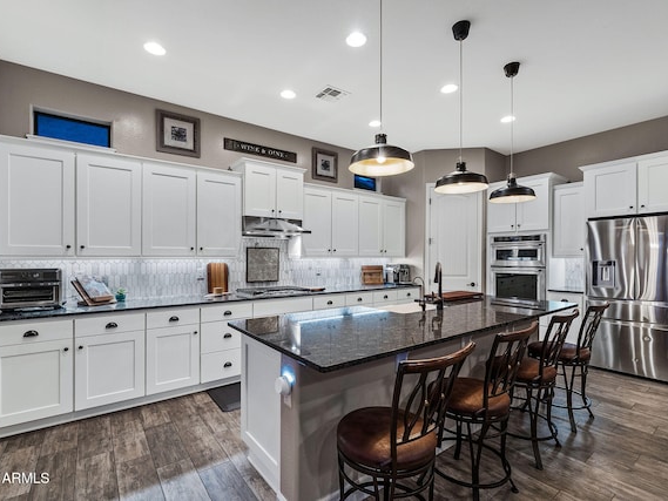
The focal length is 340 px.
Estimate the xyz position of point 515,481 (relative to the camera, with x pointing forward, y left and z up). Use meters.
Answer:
(2.13, -1.15, -1.45)

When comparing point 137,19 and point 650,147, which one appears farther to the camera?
point 650,147

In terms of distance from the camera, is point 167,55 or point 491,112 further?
point 491,112

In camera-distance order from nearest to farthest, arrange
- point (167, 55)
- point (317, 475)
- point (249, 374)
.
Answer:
point (317, 475)
point (249, 374)
point (167, 55)

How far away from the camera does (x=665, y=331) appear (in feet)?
12.2

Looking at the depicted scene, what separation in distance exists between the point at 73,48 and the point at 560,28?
3984 millimetres

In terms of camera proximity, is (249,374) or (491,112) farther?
(491,112)

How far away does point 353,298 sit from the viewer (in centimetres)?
479

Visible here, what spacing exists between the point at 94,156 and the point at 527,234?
17.8 feet

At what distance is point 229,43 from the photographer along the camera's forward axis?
2862 millimetres

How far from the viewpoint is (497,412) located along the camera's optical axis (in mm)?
1914

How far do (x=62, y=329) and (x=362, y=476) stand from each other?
102 inches

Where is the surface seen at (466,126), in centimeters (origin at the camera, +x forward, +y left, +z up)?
(458, -179, 168)

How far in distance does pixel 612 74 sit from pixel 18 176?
5.45 metres

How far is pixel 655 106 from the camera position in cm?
394

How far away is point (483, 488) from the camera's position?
6.43 feet

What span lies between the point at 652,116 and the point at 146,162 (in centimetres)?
604

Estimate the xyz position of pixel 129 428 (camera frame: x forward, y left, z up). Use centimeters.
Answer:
(281, 166, -145)

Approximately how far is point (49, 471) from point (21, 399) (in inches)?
29.5

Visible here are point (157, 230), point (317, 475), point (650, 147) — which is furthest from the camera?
point (650, 147)

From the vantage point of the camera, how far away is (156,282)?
3.85 m

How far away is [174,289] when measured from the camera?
156 inches

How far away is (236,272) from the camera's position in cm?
443
